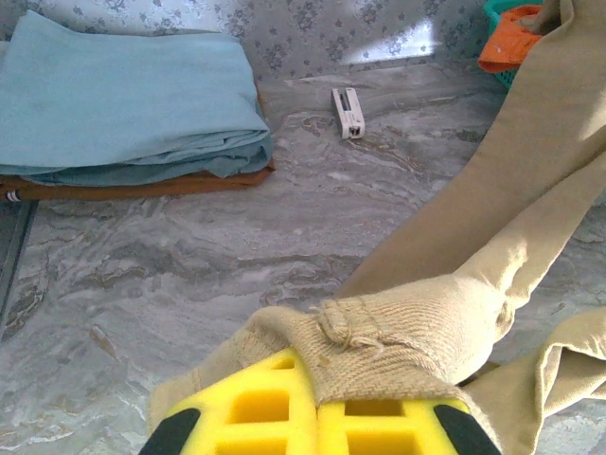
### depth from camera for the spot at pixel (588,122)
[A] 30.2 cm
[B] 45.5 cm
B

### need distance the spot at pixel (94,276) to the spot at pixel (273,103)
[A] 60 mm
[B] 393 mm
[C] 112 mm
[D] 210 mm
B

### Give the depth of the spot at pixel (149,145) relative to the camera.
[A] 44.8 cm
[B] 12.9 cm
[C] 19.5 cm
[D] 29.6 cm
A

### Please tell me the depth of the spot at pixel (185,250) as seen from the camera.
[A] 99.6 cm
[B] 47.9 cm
B

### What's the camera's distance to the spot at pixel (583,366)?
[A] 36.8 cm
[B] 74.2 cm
A

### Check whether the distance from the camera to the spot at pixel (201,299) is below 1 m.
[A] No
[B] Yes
B

